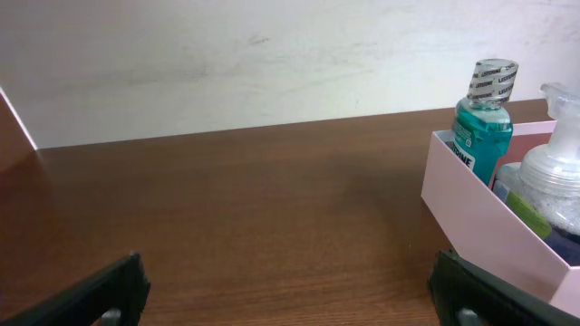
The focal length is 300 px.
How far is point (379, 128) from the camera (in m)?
0.56
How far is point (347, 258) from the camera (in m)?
0.30
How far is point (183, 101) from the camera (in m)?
0.58
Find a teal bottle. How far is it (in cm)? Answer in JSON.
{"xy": [482, 127], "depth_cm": 25.3}
